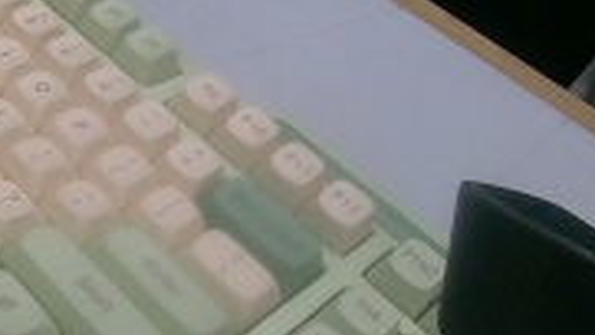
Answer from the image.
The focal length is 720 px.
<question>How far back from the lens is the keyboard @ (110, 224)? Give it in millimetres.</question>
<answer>About 182 mm.</answer>
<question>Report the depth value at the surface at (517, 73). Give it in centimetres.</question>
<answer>About 51.6 cm.</answer>
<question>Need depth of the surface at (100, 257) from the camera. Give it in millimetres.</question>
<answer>About 173 mm.</answer>
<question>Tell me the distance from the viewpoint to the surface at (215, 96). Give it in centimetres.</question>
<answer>About 23.1 cm.</answer>
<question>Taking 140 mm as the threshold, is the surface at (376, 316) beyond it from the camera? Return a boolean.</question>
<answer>True</answer>
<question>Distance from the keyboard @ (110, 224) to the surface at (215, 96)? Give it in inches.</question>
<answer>About 2.6 in.</answer>
